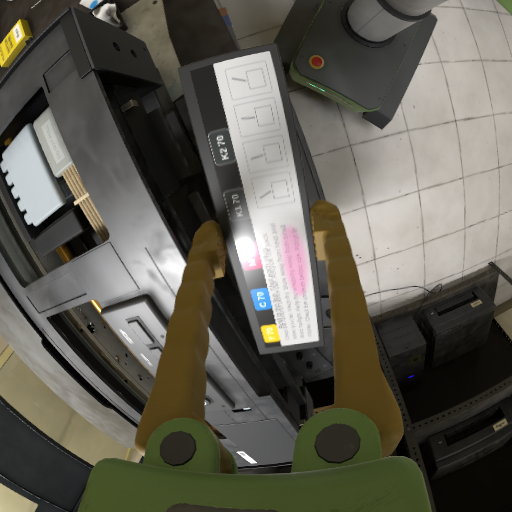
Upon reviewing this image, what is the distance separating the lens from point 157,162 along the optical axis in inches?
9.27

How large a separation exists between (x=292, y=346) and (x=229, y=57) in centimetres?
21.6

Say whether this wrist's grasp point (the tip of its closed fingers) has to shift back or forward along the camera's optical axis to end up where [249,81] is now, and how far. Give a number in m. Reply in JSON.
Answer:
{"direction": "back", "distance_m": 0.048}

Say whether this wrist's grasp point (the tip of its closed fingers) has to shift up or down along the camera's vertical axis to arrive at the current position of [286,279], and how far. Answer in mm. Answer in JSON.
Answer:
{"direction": "down", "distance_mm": 34}

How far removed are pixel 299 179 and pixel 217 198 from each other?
5.1 centimetres

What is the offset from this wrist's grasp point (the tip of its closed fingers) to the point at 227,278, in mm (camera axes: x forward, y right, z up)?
(155, -43, -46)

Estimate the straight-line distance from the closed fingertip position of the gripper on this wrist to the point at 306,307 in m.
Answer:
0.068

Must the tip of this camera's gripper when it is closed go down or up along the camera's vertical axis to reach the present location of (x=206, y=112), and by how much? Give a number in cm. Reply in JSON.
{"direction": "up", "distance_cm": 6.3}

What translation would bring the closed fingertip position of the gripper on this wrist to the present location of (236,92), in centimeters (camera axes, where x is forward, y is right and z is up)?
(-4.5, -1.8, 7.3)

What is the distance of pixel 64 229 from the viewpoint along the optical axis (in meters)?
0.231

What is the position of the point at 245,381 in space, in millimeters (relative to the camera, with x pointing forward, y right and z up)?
(282, -12, -144)

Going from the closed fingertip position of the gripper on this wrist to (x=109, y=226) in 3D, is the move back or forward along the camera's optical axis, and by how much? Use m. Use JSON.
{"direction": "forward", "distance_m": 0.025}

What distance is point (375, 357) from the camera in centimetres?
6.1

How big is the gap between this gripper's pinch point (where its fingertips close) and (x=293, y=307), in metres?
0.064

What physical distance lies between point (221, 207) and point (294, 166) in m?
0.051

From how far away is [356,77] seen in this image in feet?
2.193

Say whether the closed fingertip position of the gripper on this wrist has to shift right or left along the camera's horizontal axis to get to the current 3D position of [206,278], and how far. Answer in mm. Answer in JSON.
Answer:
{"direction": "left", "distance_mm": 31}

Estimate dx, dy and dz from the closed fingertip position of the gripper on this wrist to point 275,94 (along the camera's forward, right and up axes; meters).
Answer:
(-0.045, 0.003, 0.071)

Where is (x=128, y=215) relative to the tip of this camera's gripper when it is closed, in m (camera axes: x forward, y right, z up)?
(0.020, -0.108, 0.014)

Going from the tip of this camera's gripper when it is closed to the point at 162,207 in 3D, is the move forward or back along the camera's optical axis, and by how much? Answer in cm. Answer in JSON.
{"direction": "forward", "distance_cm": 5.6}
